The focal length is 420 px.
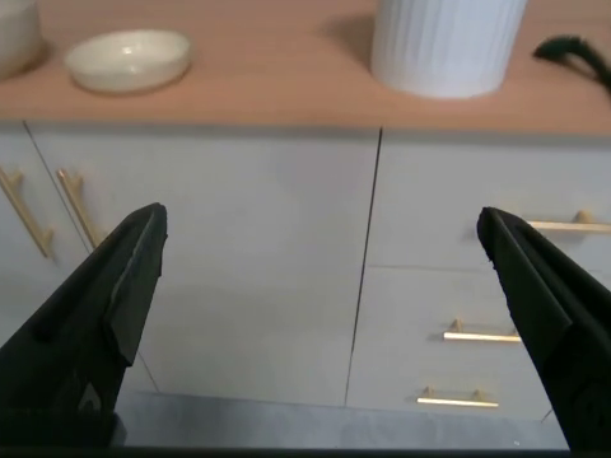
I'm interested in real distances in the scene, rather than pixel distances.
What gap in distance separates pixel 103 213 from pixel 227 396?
22.04 inches

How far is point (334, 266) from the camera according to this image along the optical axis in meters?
0.57

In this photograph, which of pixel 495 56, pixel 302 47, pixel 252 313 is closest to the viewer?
pixel 495 56

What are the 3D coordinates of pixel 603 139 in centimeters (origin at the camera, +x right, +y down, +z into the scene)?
(29.7, -9.0, 42.1)

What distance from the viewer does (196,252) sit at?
1.873 feet

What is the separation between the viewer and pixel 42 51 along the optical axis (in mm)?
515

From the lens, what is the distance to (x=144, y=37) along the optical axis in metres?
0.49

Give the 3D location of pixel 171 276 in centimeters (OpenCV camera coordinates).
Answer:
(-19.8, 7.1, 61.4)

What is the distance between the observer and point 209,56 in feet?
1.63

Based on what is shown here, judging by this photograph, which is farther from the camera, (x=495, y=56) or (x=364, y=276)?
(x=364, y=276)

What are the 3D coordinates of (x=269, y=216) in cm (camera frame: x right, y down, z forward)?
(-4.5, -1.5, 51.5)

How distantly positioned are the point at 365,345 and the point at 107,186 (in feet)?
1.56

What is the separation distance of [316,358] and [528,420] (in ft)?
1.80

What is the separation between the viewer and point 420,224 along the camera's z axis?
1.679ft

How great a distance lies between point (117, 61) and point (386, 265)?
16.50 inches

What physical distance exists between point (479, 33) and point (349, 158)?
0.16 metres

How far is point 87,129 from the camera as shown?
1.434 ft

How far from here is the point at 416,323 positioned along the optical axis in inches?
26.17

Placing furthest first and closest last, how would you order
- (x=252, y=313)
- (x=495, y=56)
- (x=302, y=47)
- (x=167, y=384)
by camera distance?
(x=167, y=384)
(x=252, y=313)
(x=302, y=47)
(x=495, y=56)

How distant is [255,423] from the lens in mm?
957

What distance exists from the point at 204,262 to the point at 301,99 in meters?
0.28

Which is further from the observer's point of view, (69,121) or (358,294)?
(358,294)
